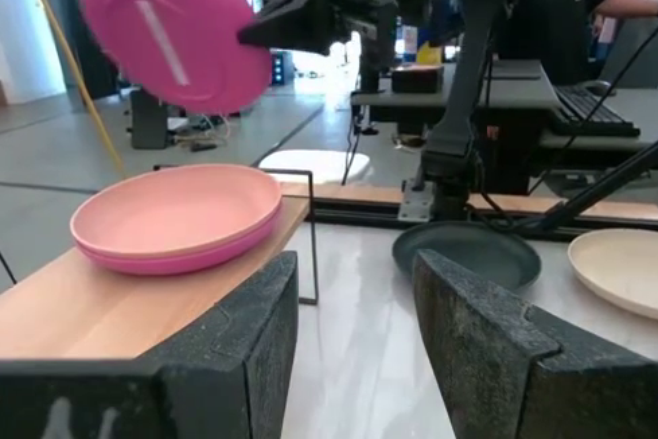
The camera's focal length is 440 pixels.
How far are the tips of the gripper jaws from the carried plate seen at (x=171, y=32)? About 13.3 in.
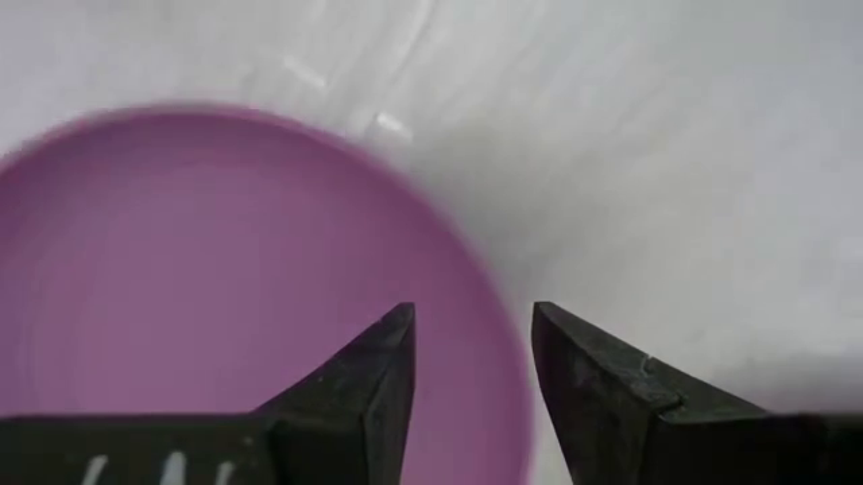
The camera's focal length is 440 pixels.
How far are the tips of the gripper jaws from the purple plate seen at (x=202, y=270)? About 4.2 in.
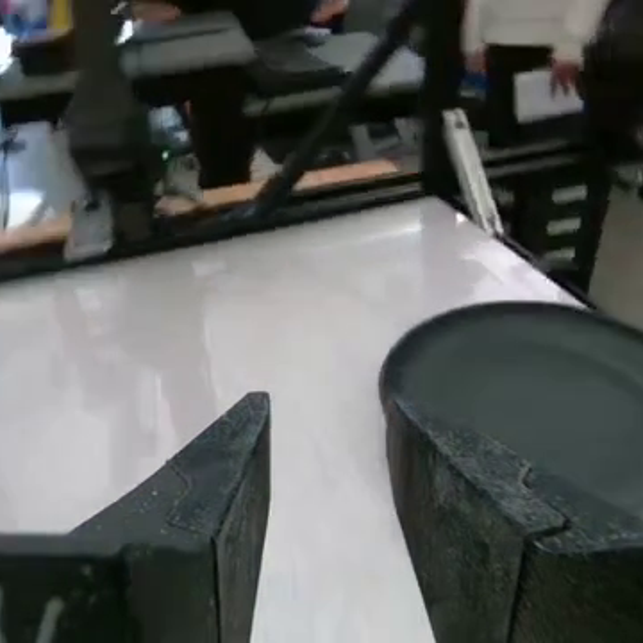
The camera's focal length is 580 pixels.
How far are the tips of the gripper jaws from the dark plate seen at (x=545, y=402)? About 12.9 in.
